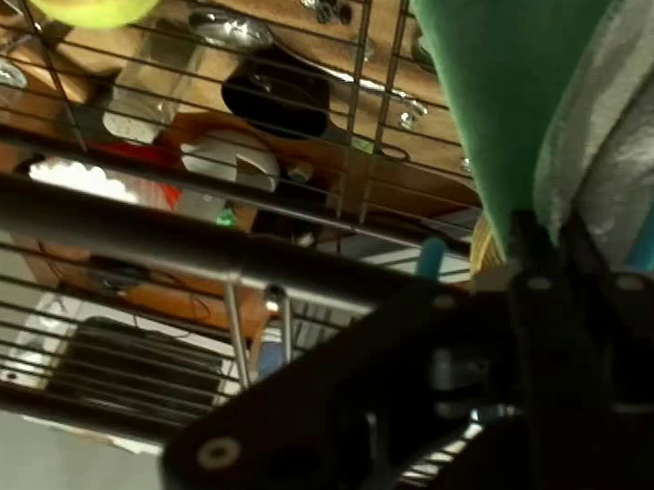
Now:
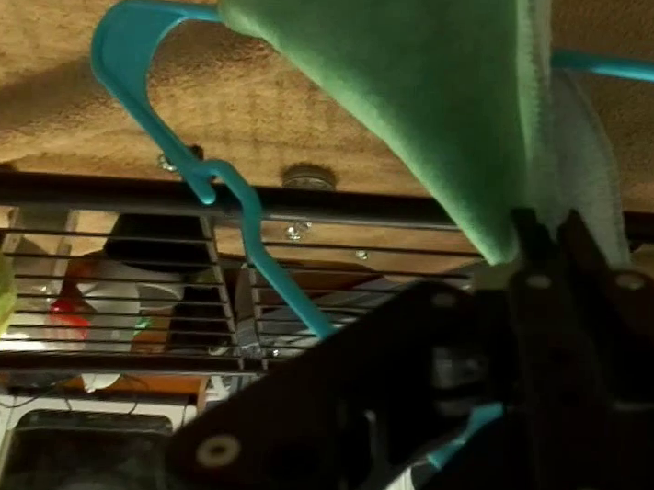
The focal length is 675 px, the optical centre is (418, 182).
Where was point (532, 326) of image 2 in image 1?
on the gripper
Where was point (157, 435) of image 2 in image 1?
[207, 372]
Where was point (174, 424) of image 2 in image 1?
[224, 366]
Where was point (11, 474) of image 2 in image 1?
[63, 372]
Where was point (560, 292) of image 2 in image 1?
on the gripper
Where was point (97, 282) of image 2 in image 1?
[200, 145]
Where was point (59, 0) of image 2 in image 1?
out of view
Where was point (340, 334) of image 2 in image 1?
on the gripper
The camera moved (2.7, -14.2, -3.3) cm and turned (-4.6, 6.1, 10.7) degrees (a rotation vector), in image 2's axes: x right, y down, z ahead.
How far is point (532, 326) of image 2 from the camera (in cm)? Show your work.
Same point in image 1: it moves with the camera, so can't triangulate
Estimated depth ≈ 10.6 cm
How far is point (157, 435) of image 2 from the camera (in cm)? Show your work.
Same point in image 1: (207, 372)
Lens distortion: small
Without the rotation = (207, 372) rotated by (4.6, -6.1, -10.7) degrees = (166, 364)
Parallax in y = 364 - 435 = -71 px
Pixels from centre = 364 - 182 = 182 px
Depth = (focal length · move down - pixels from centre · move ahead) / parallax = (675 · (-14.2) - 182 · (-3.3)) / (-71) = (-9585 - (-600.6)) / (-71) = -8984.4 / (-71) = 126.5 cm
